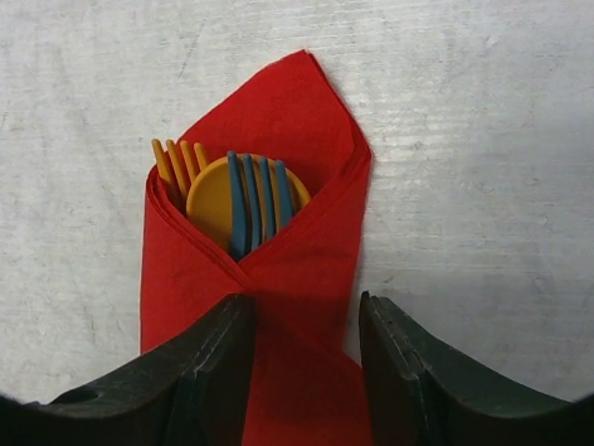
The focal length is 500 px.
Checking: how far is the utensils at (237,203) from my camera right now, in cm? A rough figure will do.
It's 15 cm away.
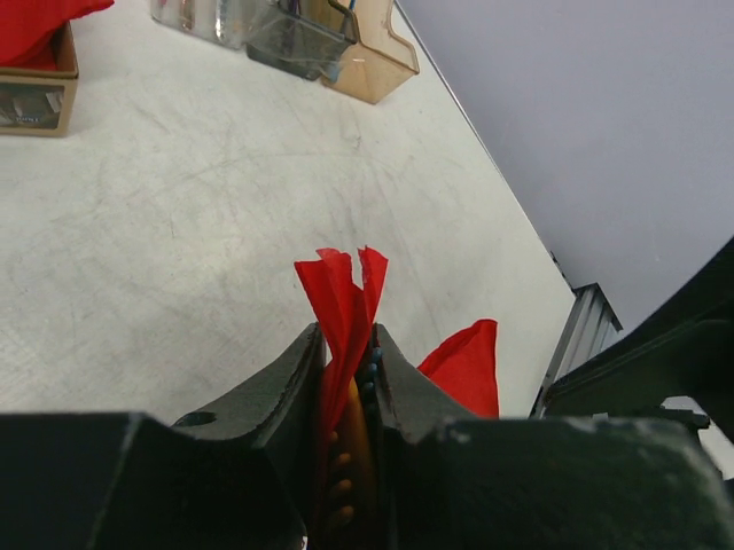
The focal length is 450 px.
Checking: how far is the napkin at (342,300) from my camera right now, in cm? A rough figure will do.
It's 11 cm away.
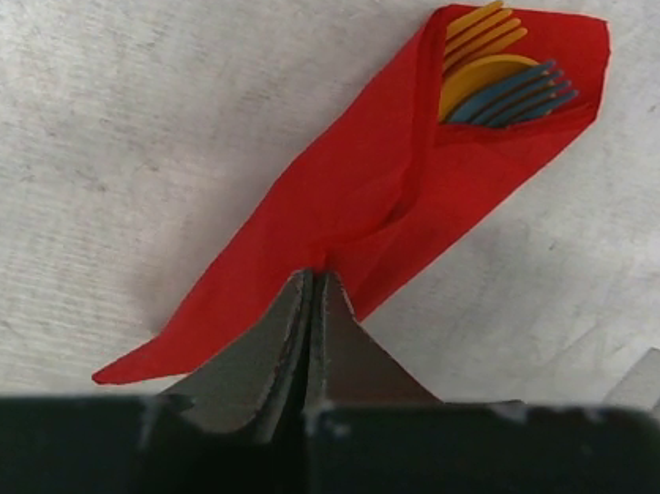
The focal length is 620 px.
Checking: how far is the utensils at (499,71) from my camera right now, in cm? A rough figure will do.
It's 22 cm away.
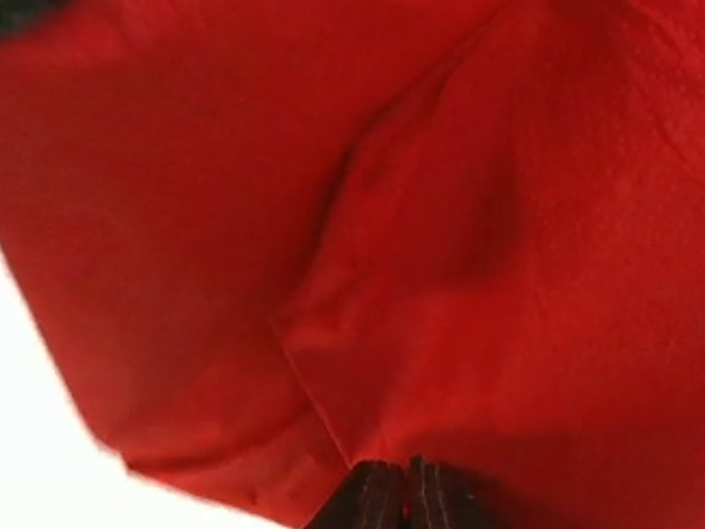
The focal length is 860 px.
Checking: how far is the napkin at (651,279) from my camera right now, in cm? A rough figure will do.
It's 11 cm away.
